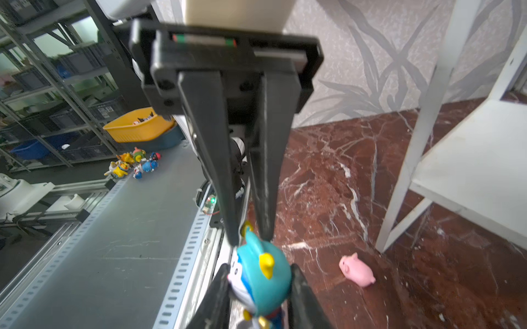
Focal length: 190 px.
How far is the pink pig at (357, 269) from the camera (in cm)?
27.3
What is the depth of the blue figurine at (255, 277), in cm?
8.0
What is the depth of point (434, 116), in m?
0.155
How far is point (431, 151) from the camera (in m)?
0.221
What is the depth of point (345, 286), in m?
0.287
